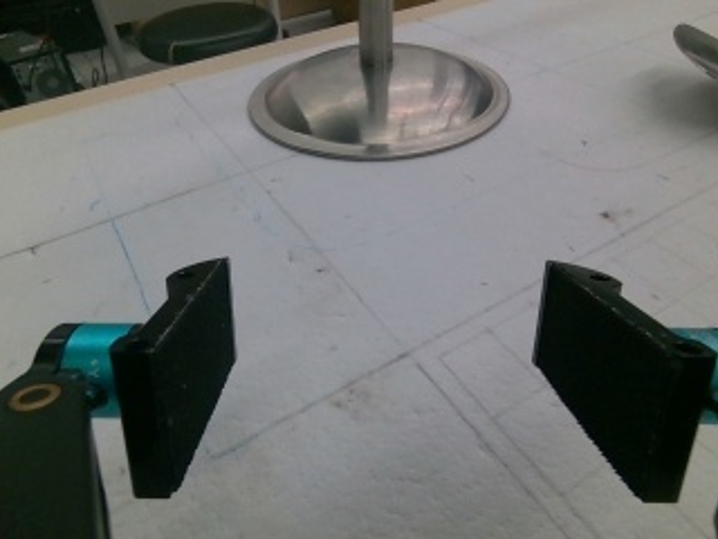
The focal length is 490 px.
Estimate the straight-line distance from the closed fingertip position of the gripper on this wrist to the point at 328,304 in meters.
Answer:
0.054

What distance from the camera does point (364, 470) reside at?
12.4 centimetres

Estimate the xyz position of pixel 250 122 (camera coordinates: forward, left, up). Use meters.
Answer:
(0.268, 0.061, 0.082)

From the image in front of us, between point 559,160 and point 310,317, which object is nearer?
point 310,317

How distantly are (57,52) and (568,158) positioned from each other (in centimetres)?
152.5

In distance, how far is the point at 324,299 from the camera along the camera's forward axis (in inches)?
6.60

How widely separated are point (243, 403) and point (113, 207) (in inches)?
4.91

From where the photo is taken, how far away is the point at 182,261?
184 mm

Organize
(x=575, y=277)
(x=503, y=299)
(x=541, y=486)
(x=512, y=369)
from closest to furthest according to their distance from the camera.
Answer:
(x=575, y=277) < (x=541, y=486) < (x=512, y=369) < (x=503, y=299)

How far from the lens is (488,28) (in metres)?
0.365

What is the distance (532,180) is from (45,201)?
0.221m

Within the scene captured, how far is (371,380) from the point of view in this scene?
0.472 feet

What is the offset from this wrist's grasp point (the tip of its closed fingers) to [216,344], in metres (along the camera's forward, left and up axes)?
(-0.023, 0.032, -0.007)

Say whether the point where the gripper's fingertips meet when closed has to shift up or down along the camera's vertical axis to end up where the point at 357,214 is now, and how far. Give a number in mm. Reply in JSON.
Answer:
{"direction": "up", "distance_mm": 30}

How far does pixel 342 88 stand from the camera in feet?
0.903

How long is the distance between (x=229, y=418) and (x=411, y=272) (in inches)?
3.14

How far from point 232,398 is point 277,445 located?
2.1 centimetres

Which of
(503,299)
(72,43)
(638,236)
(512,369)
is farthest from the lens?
(72,43)

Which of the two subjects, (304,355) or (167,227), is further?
(167,227)

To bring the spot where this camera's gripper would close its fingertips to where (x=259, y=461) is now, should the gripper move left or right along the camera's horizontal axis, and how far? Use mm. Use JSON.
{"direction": "left", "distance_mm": 31}

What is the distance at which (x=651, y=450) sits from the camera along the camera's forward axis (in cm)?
7.1

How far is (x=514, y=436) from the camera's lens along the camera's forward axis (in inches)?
5.12

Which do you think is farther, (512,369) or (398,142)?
(398,142)

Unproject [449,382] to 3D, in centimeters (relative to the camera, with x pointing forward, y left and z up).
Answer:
(14.2, -2.6, -3.3)

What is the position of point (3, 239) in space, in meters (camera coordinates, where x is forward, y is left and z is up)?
(0.199, 0.151, 0.013)

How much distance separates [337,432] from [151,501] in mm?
50

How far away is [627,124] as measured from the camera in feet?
0.821
